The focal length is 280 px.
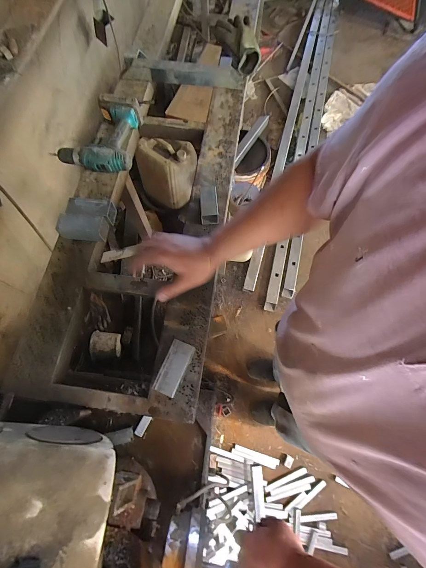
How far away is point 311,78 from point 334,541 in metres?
2.56

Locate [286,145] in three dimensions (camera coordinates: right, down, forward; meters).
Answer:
(0.465, -0.875, 1.746)

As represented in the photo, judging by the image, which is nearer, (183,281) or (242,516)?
(183,281)

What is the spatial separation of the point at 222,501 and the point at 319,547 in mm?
406

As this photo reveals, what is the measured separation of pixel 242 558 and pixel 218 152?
2.735 ft

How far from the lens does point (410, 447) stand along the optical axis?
22.5 centimetres

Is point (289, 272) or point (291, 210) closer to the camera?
point (291, 210)

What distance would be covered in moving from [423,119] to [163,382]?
0.50 m

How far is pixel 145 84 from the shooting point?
80.5 centimetres

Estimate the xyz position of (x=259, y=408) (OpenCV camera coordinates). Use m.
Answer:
(0.215, 0.575, 1.269)

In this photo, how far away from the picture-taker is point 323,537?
109.1 cm

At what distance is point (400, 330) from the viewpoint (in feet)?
0.73

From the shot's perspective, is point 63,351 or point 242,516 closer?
point 63,351

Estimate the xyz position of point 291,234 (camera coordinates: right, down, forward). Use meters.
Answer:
(0.135, -0.085, 0.473)

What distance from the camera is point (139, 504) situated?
1.650ft

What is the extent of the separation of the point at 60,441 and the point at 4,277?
1.03 metres

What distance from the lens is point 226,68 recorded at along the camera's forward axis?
79.2 centimetres

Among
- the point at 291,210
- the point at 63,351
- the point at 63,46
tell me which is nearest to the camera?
the point at 291,210

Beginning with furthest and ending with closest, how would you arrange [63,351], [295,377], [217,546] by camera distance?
[217,546]
[63,351]
[295,377]

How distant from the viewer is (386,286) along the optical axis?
227mm

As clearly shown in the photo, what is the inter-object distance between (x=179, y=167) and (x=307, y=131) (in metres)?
1.03

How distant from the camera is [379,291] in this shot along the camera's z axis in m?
0.23

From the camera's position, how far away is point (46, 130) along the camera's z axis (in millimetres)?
1161
